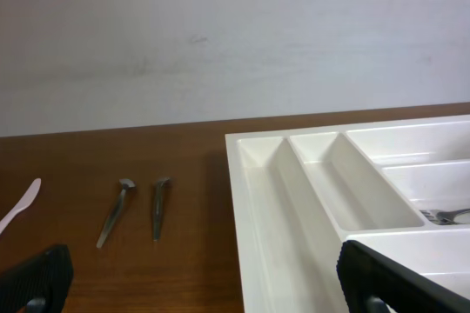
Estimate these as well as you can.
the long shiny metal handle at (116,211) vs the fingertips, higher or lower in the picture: higher
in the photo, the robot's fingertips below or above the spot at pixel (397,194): below
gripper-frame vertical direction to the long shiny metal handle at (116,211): down
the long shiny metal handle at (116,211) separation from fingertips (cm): 31
